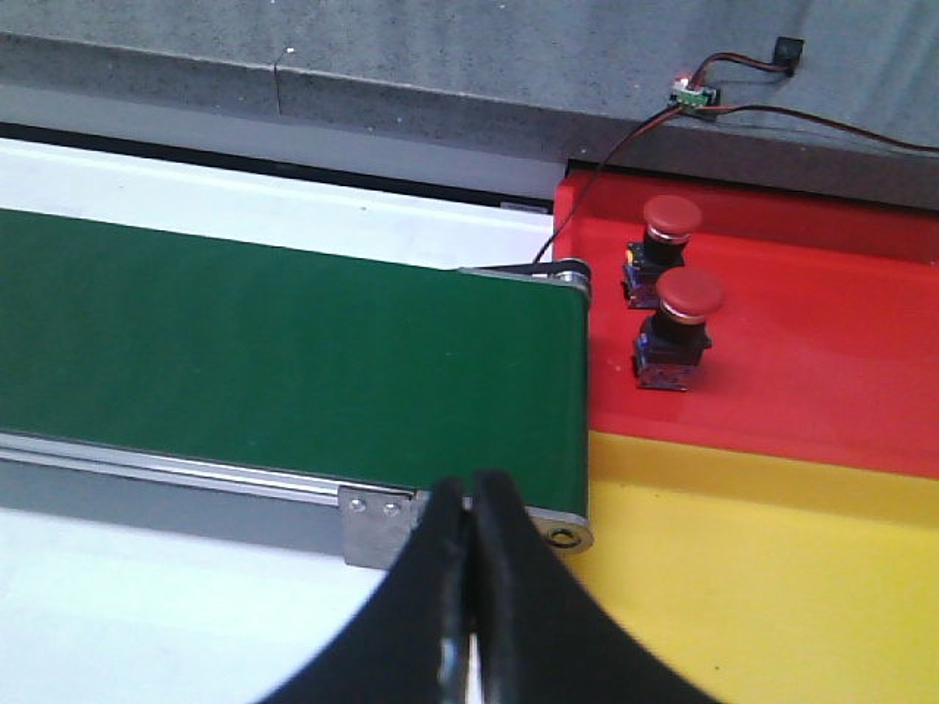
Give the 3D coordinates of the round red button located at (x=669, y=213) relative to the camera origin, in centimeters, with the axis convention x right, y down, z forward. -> (13.2, -7.8, 46.5)
